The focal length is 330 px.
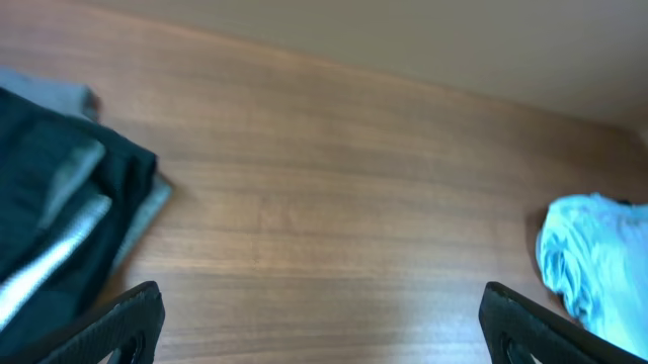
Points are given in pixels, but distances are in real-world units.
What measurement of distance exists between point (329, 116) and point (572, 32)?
0.432m

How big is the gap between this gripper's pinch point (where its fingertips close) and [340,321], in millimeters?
316

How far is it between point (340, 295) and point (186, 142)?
0.904 ft

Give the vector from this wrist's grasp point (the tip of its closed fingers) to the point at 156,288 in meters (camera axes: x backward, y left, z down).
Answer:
(0.004, 0.046, -0.004)

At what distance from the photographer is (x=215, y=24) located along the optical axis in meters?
0.512

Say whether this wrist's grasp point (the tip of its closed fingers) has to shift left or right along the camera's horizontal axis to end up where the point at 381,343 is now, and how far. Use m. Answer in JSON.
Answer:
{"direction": "right", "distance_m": 0.068}

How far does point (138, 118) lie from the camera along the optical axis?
41.8 centimetres

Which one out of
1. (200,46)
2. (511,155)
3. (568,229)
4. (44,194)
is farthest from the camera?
(511,155)

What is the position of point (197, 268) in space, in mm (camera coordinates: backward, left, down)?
(-360, 139, 94)

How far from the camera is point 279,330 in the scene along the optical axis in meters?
0.358

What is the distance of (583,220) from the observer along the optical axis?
58.1cm

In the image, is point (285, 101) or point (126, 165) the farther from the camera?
point (285, 101)

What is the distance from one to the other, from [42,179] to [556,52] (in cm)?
75.3

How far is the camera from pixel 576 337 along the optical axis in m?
0.063

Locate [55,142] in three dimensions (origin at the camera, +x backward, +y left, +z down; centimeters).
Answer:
(-27.7, 22.9, -3.5)

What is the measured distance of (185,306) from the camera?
340 millimetres

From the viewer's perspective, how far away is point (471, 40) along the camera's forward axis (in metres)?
0.553

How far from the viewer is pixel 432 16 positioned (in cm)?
50.8

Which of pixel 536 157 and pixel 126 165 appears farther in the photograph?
pixel 536 157

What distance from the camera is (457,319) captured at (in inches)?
17.00

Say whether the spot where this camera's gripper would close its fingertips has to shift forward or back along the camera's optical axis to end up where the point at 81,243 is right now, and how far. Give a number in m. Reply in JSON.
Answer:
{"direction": "forward", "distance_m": 0.191}

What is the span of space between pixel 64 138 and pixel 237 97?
240 mm

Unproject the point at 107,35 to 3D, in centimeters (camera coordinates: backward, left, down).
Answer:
(-46.0, 30.7, -20.9)

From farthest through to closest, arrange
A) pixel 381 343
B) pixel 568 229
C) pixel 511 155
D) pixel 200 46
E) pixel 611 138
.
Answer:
pixel 611 138, pixel 511 155, pixel 568 229, pixel 200 46, pixel 381 343

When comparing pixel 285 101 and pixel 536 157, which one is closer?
pixel 285 101

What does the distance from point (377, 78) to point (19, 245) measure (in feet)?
1.761

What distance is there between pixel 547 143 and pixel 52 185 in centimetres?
80.8
